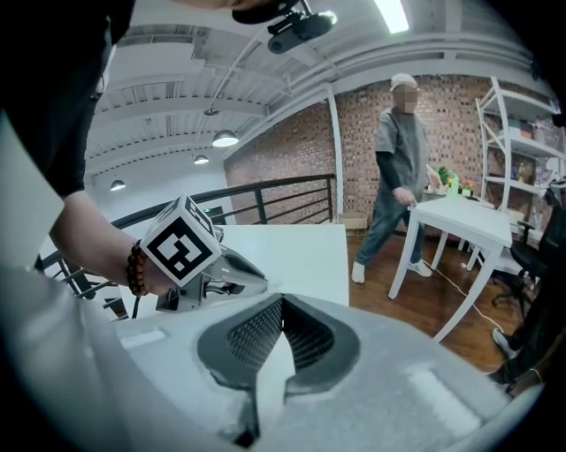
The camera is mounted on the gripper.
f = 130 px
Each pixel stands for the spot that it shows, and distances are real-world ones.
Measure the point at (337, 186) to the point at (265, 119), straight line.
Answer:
Roughly 2.3 m in a straight line.
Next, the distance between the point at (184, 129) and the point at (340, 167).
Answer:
Best guess: 3.9 m.
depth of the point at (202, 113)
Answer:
2.2 m or so.
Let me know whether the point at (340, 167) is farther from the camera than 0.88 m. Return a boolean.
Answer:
true
